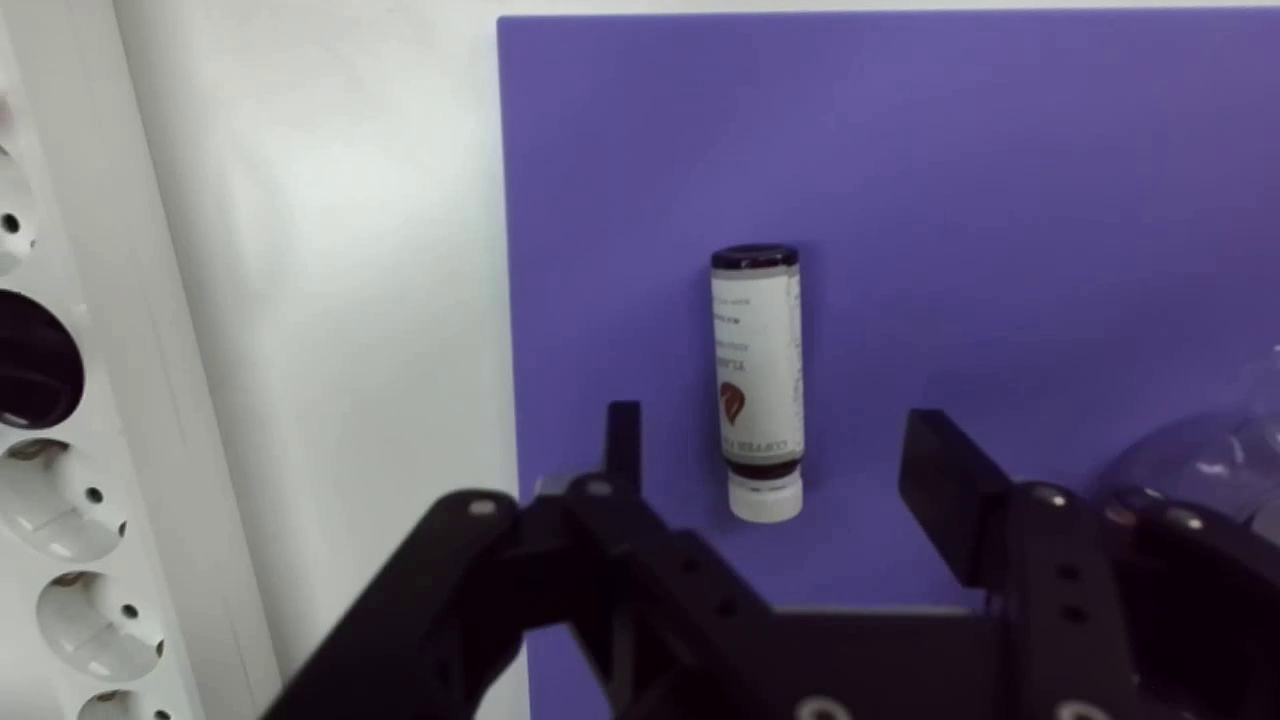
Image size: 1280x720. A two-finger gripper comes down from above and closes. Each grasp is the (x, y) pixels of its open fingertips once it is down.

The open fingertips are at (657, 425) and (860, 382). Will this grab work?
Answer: Yes

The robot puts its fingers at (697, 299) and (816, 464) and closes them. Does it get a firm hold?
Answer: No

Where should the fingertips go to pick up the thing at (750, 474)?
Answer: [[680, 390], [838, 379]]

